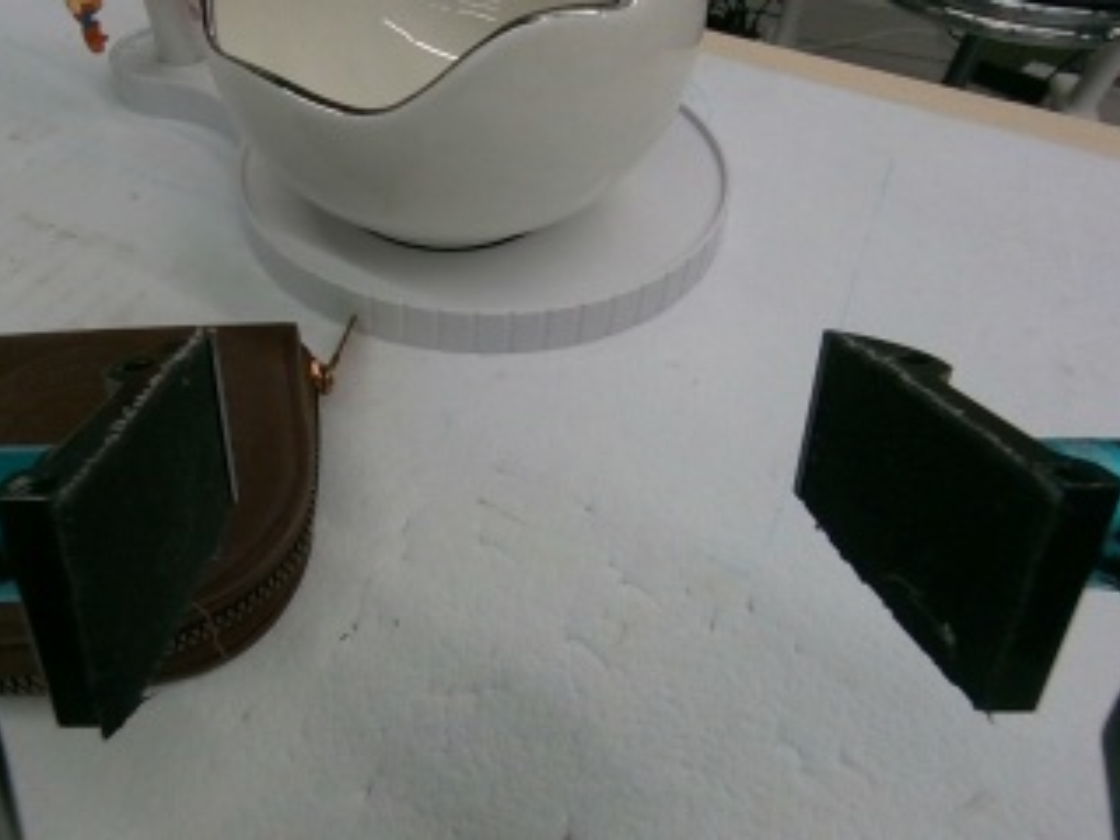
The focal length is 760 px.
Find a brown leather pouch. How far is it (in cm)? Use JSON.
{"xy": [8, 390], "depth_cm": 16.9}
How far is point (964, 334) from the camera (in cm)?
22.5
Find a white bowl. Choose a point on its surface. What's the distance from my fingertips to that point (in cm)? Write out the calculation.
Where the fingertips would meet: at (514, 463), depth ≈ 11.2 cm
White bowl: at (453, 117), depth ≈ 16.7 cm
Forward = object depth - fingertip depth = 16.7 - 11.2 = 5.5 cm
Right of the fingertips ≈ -0.9 cm
Down from the fingertips ≈ -7.3 cm
Distance = sqrt(forward^2 + right^2 + down^2) = sqrt(5.5^2 + (-0.9)^2 + (-7.3)^2) = 9.2 cm
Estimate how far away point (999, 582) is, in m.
0.072
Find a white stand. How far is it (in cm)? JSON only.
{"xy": [561, 288], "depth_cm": 21.7}
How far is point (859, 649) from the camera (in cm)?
16.0
